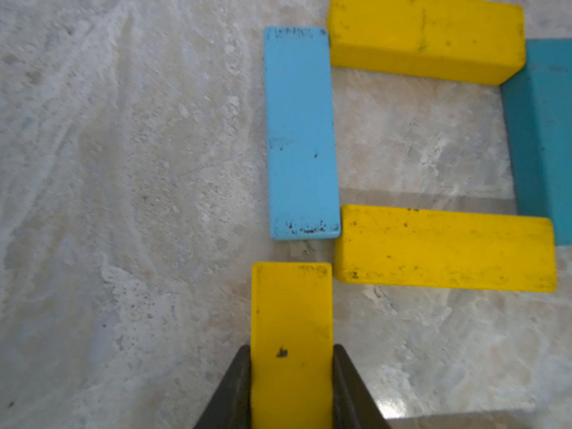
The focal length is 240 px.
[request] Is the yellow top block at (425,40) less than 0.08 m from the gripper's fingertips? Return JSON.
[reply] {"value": false}
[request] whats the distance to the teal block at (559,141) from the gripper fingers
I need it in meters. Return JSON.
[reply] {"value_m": 0.145}
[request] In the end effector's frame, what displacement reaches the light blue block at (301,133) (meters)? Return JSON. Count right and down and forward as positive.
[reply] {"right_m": 0.004, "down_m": -0.072, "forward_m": 0.042}
